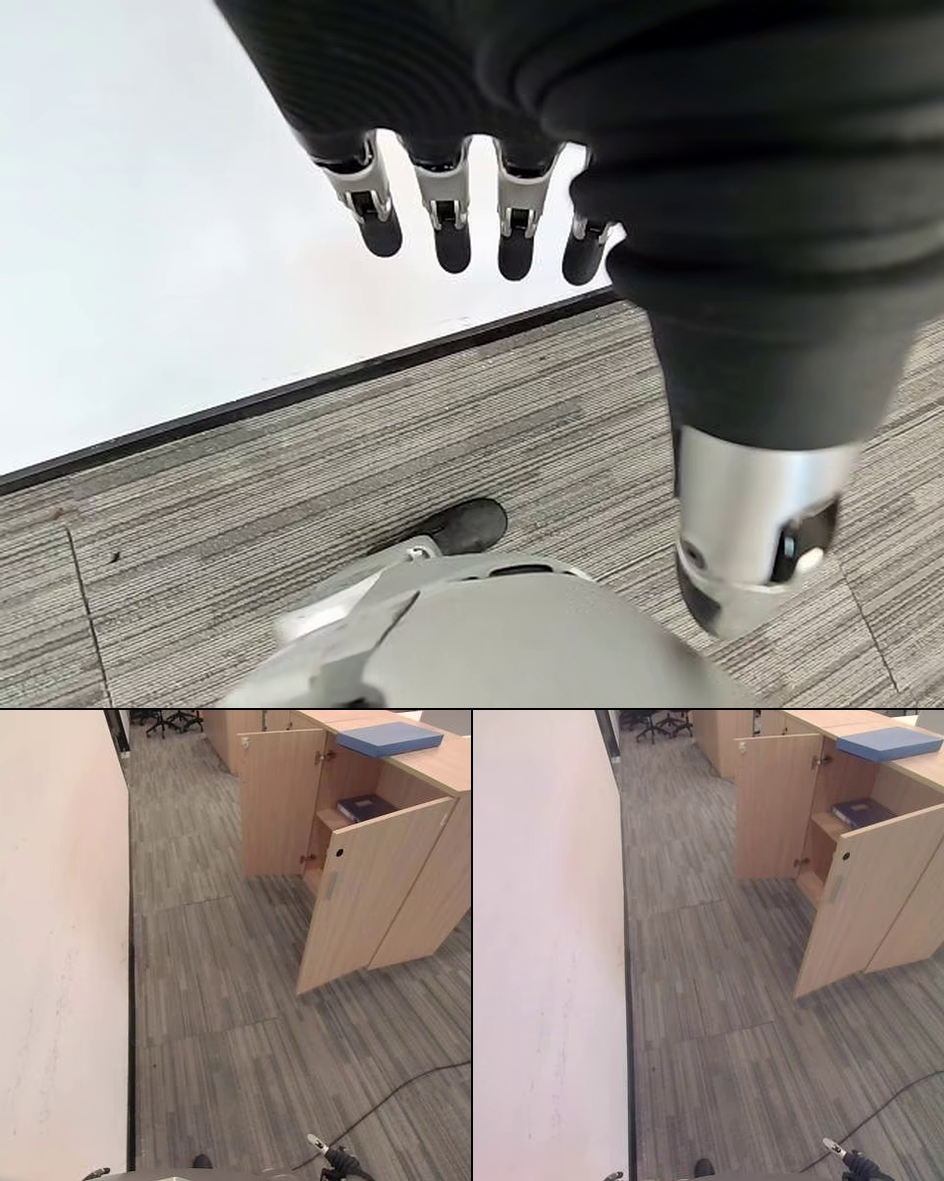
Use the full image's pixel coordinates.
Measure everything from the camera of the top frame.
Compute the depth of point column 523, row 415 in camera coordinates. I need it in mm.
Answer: approx. 612 millimeters
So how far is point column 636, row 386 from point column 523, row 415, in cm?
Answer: approx. 17.0 centimeters
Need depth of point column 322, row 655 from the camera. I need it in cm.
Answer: approx. 12.9 centimeters
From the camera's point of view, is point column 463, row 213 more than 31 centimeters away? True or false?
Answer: false
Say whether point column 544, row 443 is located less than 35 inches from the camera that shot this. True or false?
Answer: true
